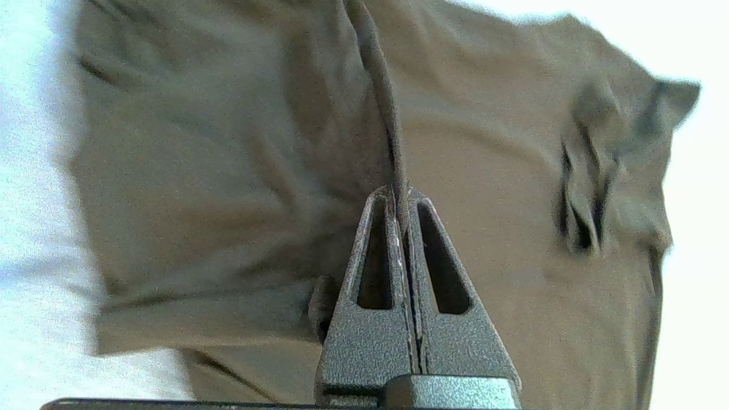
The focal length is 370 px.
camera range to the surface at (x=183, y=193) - 19.4 cm
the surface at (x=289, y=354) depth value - 23.7 cm
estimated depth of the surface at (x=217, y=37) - 20.2 cm
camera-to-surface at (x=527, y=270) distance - 33.0 cm
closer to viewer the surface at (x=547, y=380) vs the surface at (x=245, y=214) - The surface at (x=245, y=214)
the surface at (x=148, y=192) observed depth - 18.9 cm
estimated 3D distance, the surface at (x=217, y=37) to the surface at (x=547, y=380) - 39.6 cm
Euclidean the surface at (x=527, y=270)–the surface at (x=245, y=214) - 24.9 cm
